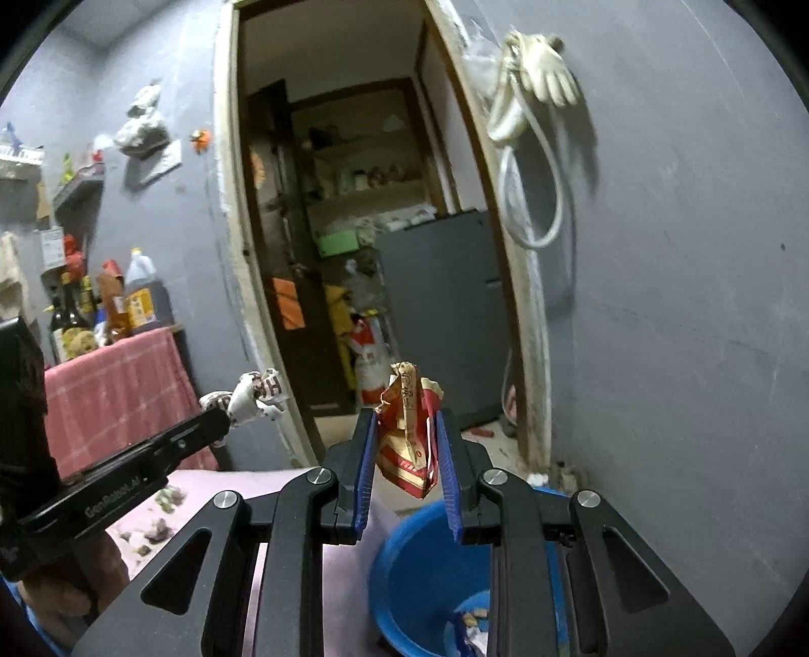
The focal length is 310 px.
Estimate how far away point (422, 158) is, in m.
1.77
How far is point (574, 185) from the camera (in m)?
0.58
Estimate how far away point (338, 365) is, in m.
1.64
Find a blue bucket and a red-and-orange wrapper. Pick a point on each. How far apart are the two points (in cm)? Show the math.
Blue bucket: pixel (425, 578), depth ≈ 35.2 cm
Red-and-orange wrapper: pixel (411, 400), depth ≈ 12.1 cm
Difference across the image ≈ 32.9 cm
Depth difference = 35.2 − 12.1 = 23.1 cm
Total distance = √(difference across the image² + depth difference²) = √(32.9² + 23.1²) = 40.2 cm
